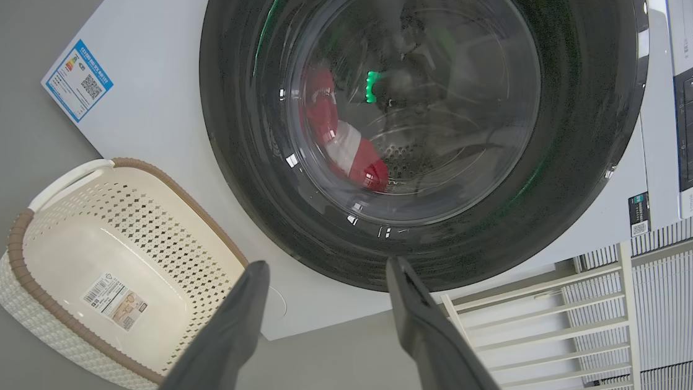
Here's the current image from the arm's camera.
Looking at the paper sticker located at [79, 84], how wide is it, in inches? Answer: 2.8
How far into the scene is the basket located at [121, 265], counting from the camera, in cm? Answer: 45.5
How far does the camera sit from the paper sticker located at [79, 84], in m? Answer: 0.408
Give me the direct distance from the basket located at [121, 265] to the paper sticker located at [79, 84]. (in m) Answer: 0.267
